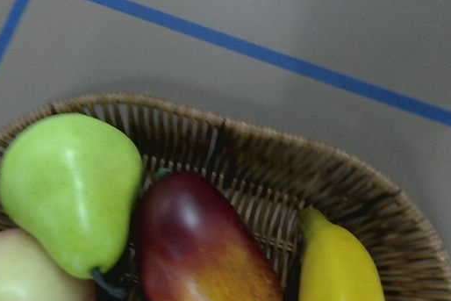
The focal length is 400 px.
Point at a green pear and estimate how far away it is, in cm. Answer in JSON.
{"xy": [95, 165], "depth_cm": 21.0}
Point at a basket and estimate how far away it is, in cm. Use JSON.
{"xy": [272, 172], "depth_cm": 25.4}
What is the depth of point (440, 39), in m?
0.283
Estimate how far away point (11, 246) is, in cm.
21.5
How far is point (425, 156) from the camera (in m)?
0.274
